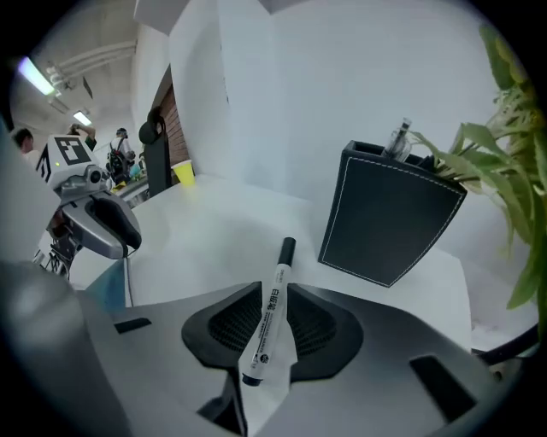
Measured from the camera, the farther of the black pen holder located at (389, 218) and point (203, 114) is point (203, 114).
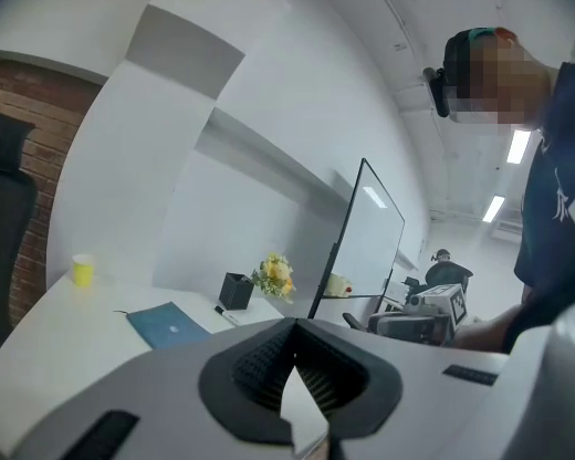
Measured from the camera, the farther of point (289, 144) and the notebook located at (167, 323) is point (289, 144).
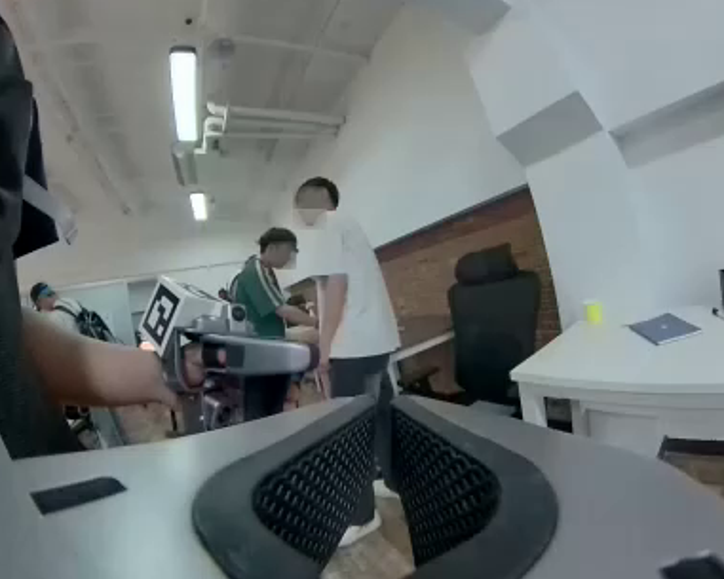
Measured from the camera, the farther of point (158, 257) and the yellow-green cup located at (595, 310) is point (158, 257).
